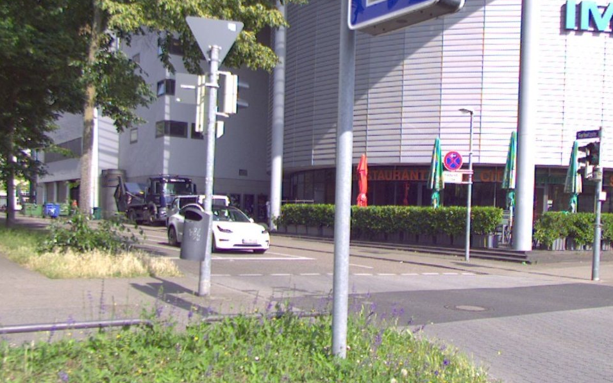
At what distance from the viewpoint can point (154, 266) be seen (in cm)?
1162

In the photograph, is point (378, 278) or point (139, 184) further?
point (139, 184)

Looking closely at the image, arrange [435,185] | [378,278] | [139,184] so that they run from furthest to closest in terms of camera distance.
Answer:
[139,184]
[435,185]
[378,278]

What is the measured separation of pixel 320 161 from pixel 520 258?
16097 mm

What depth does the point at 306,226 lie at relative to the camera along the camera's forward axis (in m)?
30.7

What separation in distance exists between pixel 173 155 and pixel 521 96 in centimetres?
3157

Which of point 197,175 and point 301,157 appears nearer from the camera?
point 301,157

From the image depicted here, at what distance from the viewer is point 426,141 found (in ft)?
98.9

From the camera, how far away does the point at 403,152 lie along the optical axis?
30.6 meters

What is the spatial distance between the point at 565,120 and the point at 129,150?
36.0 metres

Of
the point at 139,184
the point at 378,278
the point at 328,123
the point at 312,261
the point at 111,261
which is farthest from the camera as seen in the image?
the point at 139,184

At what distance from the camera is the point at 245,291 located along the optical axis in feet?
33.3

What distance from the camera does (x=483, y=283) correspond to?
44.1ft

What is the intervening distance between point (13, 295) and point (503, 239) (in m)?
19.9

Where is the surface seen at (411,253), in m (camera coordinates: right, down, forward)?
(3.70, 2.09, 22.04)

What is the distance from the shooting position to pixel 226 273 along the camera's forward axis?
41.3ft

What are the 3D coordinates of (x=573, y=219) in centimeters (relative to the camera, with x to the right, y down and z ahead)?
(900, 90, 2112)

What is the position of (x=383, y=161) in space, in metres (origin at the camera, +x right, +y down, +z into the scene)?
(3.80, -1.39, 31.16)

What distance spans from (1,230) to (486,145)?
2025cm

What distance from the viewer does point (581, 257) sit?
2067 cm

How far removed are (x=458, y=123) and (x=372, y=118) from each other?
4332 mm

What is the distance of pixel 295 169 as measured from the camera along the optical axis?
3800cm

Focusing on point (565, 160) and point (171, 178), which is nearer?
point (565, 160)
